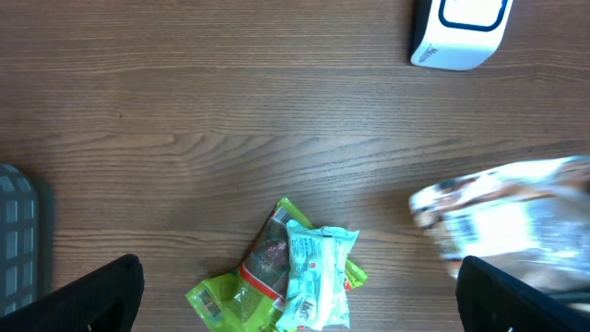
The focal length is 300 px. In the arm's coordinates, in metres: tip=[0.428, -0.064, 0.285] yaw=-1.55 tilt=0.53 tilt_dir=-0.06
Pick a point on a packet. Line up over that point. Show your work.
Packet: at (236, 300)
Where the gripper would land: (285, 209)
Gap right in the picture ≈ -0.054 m
Gap up in the picture ≈ -0.098 m
Picture right, in the arm's axes = (cos(yaw), sin(yaw)) = (cos(-1.55), sin(-1.55)) = (0.021, -1.000)
Picture up, in the arm's axes = (-sin(yaw), cos(yaw)) = (1.000, 0.021)
Move = gap right * picture right + gap up * picture up = -0.054 * (0.021, -1.000) + (-0.098) * (1.000, 0.021) = (-0.099, 0.052) m
Goal = tip + move = (0.428, -0.064) + (-0.099, 0.052) = (0.329, -0.012) m
Distance to move = sqrt((-0.099)^2 + 0.052^2) = 0.112 m
Lined up before moving (within 0.02 m)? 0.112 >= 0.02, so no
